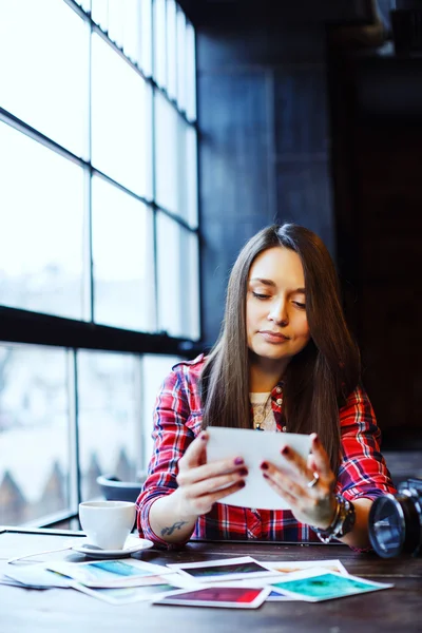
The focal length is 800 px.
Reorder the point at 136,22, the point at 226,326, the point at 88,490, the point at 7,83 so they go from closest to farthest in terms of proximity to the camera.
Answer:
the point at 226,326, the point at 7,83, the point at 88,490, the point at 136,22

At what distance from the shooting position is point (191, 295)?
5566 mm

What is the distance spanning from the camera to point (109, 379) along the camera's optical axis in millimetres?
3953

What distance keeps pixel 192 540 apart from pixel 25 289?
1.66 meters

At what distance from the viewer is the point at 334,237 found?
555 centimetres

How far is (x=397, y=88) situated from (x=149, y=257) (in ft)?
9.57

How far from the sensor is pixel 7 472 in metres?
3.01

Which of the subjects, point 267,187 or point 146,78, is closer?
point 146,78

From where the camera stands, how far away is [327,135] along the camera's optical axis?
563 cm

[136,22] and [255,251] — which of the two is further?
[136,22]

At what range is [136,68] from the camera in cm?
443

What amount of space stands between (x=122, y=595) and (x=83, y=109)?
9.12 ft

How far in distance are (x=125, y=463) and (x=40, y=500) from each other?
0.94 meters

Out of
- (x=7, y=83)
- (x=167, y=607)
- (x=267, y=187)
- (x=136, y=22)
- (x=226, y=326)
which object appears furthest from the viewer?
(x=267, y=187)

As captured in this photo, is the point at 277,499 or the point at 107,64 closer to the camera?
the point at 277,499

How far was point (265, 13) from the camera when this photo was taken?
548 cm

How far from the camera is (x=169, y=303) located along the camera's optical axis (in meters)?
5.14

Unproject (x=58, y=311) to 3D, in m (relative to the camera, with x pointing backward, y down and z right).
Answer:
(-3.35, -0.02, -0.64)

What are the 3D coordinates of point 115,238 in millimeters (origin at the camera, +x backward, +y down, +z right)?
(-4004, -387, -476)

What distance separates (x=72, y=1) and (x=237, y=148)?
2379 mm

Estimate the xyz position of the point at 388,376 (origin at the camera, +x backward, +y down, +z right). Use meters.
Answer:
(-7.66, 0.57, 1.69)

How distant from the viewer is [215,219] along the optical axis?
5.67 metres

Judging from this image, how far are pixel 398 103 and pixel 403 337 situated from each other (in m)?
2.30
